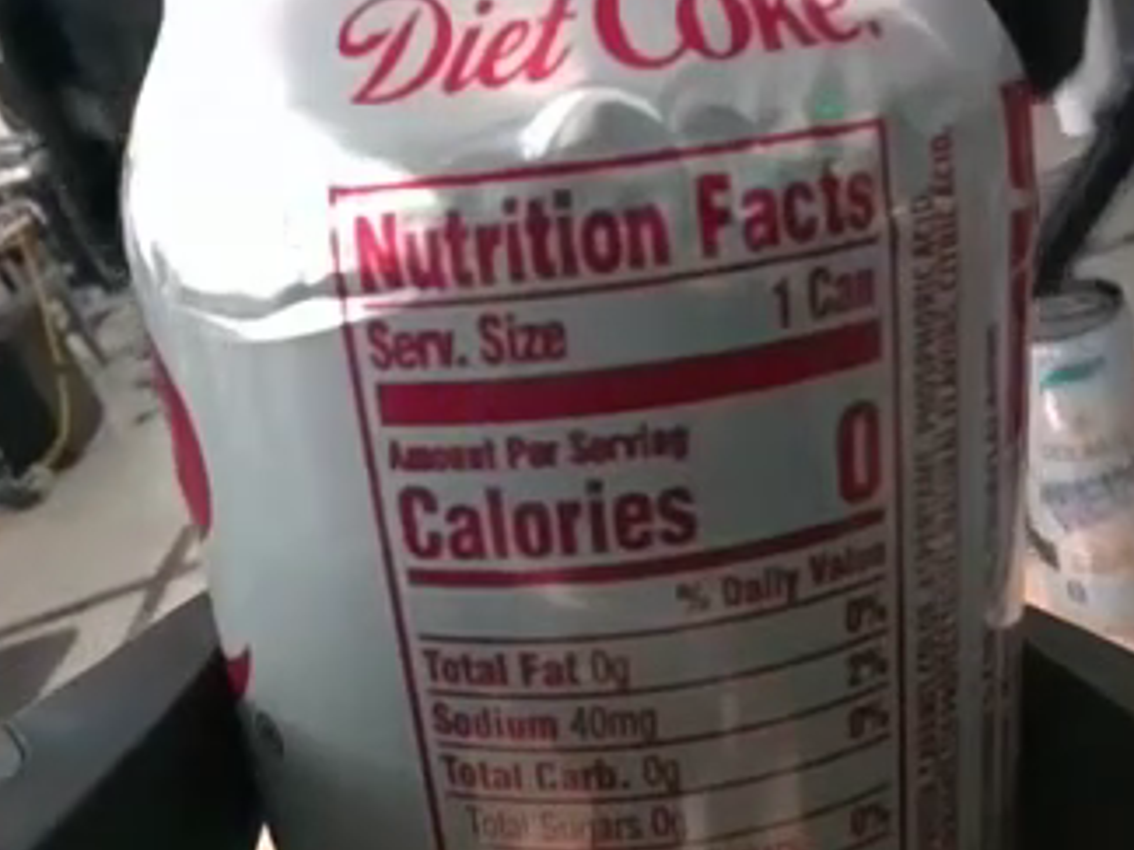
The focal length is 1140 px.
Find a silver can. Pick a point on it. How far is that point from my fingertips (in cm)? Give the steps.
Where the fingertips would meet: pixel (622, 635), depth ≈ 11.0 cm
Silver can: pixel (582, 152), depth ≈ 6.2 cm
Ahead = object depth - fingertip depth = 6.2 - 11.0 = -4.8 cm
Right of the fingertips ≈ -0.7 cm
Down from the fingertips ≈ -3.5 cm
Distance = sqrt(ahead^2 + right^2 + down^2) = sqrt((-4.8)^2 + (-0.7)^2 + (-3.5)^2) = 6.0 cm
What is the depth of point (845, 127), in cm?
6.4
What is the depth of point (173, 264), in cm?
7.2
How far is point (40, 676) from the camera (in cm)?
281.2
